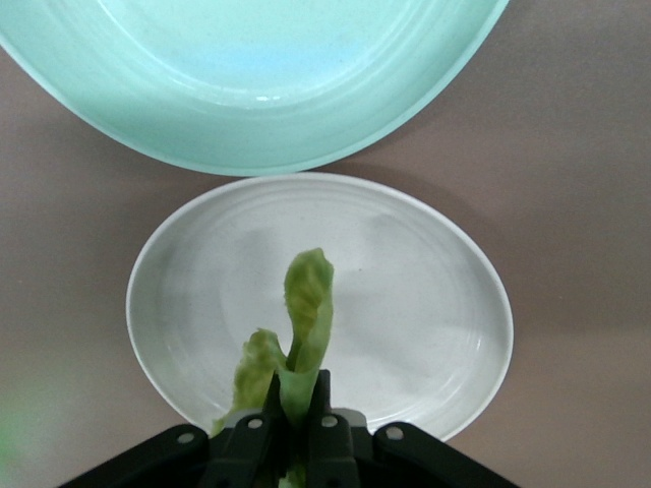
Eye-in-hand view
d(the lettuce at column 307, row 305, the surface at column 289, row 206): 5.0cm.
camera depth of the surface at column 168, row 327: 21.9cm.
the lettuce at column 307, row 305 distance to camera: 16.0cm.
the surface at column 116, row 66 camera range: 15.1cm.
the surface at column 289, row 206 z-depth: 18.5cm.
the surface at column 542, row 42 observed depth: 14.9cm.
